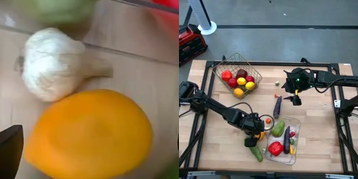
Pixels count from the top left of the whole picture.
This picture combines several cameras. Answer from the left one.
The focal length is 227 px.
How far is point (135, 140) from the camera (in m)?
0.12
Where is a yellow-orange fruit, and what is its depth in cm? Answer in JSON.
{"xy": [90, 136], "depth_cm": 11.8}
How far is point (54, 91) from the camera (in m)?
0.14
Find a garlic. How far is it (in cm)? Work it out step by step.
Position in the image: (55, 63)
Opposite edges: (22, 77), (86, 48)
Size in pixels = √((86 - 22)² + (77 - 48)²) = 70 px
Physical size ≈ 4.3 cm
Depth = focal length × physical size / size in pixels = 227 × 4.3 / 70 = 13.9 cm
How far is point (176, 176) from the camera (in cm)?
14.3
